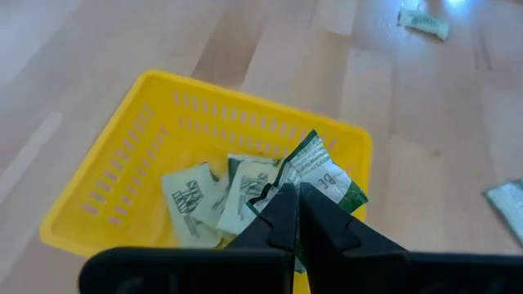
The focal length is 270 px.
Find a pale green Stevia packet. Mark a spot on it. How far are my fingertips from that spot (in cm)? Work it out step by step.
Where the fingertips would meet: at (288, 195), depth ≈ 11.0 cm
Pale green Stevia packet: at (413, 19), depth ≈ 31.2 cm
Ahead = object depth − fingertip depth = 31.2 − 11.0 = 20.2 cm
Right of the fingertips ≈ 16.7 cm
Down from the fingertips ≈ -17.4 cm
Straight-line distance = √(ahead² + right² + down²) = √(20.2² + 16.7² + (-17.4)²) = 31.5 cm
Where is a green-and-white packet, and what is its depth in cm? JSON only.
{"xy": [188, 184], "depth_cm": 18.6}
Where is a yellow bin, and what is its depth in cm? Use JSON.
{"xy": [182, 122], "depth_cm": 19.9}
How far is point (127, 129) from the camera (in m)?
0.161
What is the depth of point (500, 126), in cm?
25.1
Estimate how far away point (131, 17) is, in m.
0.272
